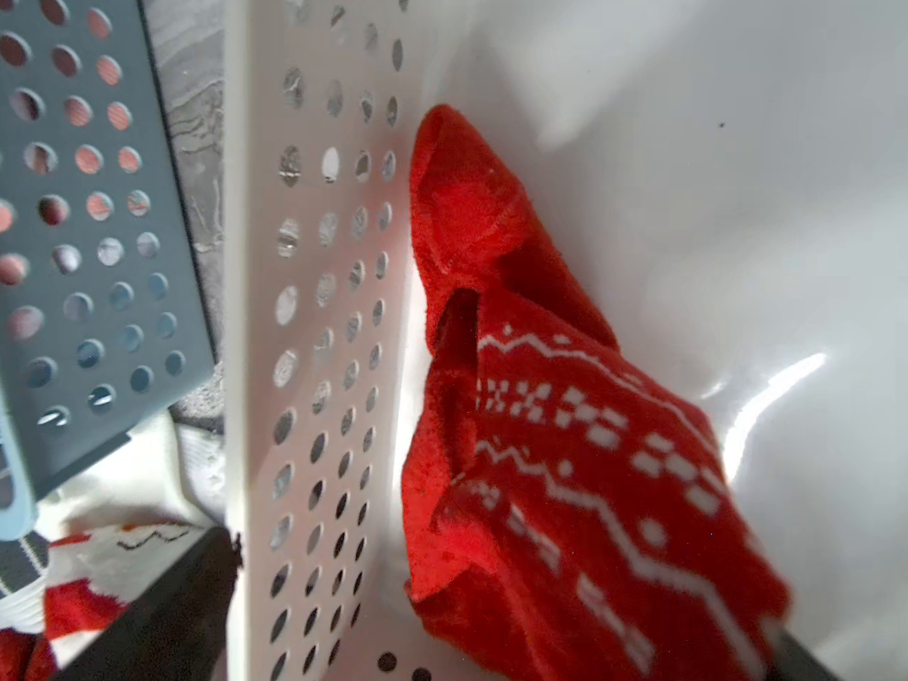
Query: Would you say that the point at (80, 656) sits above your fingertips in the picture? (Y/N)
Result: N
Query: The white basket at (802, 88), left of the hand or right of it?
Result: right
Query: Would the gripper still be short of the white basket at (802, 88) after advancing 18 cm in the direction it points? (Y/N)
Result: N
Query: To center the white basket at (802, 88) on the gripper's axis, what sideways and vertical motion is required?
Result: right 9.4 cm; up 7.5 cm
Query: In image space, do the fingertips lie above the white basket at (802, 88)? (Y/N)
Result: N
